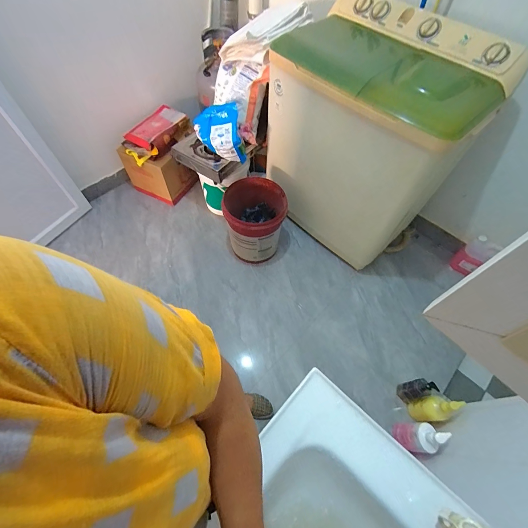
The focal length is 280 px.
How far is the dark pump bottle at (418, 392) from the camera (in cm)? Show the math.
Opposite edges: (397, 395), (435, 383)
Physical span ≈ 15.9 cm
Span in pixels = √((435 - 397)² + (395 - 383)²) = 40 px
Depth = focal length · physical span / span in pixels = 280 · 15.9 / 40 = 111.3 cm
